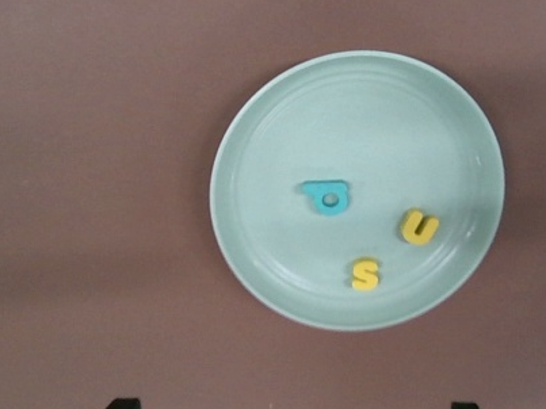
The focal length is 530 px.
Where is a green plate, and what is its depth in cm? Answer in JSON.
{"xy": [373, 122], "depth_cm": 35.7}
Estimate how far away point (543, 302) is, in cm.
42.9
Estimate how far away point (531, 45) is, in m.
0.350
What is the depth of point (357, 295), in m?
0.402
